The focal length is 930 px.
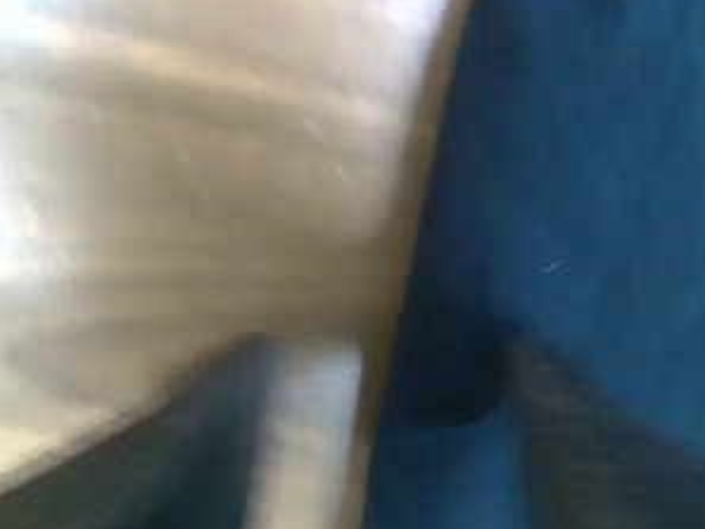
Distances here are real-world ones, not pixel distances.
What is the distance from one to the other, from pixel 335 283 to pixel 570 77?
0.162ft

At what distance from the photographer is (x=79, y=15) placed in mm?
130

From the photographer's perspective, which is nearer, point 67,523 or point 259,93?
point 67,523

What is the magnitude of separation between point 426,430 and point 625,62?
2.69 inches

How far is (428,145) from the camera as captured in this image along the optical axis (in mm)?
144

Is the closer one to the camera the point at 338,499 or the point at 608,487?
the point at 608,487

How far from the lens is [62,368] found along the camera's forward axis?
15.0 centimetres

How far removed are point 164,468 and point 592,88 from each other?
0.08 meters

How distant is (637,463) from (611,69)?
0.224ft

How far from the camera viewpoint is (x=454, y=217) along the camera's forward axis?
0.14 meters

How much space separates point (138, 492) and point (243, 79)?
0.225 feet

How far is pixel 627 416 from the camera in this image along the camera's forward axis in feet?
0.34

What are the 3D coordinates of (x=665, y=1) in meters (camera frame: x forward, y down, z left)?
(0.131, -0.038, -0.046)

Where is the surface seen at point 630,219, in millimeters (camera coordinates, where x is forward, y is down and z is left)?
(146, -7, -45)

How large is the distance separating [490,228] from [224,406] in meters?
0.05

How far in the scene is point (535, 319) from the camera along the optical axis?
151mm

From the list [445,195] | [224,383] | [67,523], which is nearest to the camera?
[67,523]

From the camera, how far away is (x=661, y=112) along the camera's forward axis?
0.14 meters

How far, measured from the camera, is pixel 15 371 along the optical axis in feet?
0.49

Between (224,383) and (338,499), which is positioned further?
(338,499)

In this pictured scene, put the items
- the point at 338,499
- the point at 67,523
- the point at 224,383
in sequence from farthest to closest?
the point at 338,499
the point at 224,383
the point at 67,523

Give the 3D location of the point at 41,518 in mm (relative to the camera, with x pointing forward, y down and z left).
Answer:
(78, 21, 25)

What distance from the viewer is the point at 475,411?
156mm
